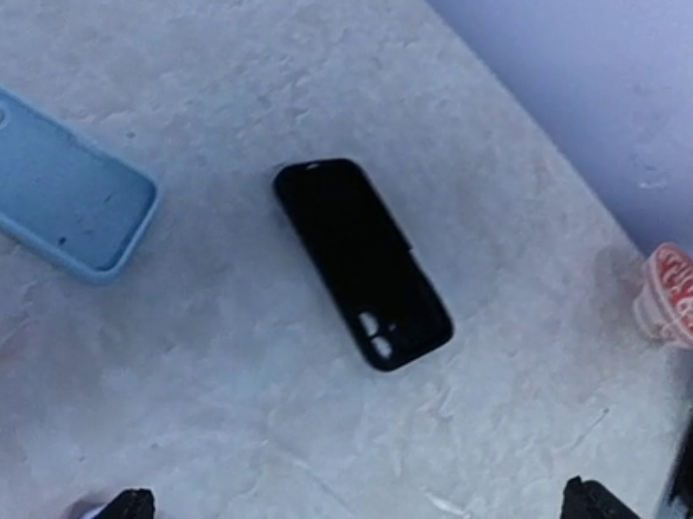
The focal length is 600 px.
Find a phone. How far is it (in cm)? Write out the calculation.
Pixel: (393, 312)
Opposite edges: (312, 162), (418, 358)
Size in the image = √((418 - 312)² + (358 - 162)²) = 223 px
Actual size ≈ 15.2 cm
Distance = focal length × actual size / size in the image = 600 × 15.2 / 223 = 40.9 cm
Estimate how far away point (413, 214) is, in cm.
45.7
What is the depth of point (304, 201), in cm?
39.5
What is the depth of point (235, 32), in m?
0.465
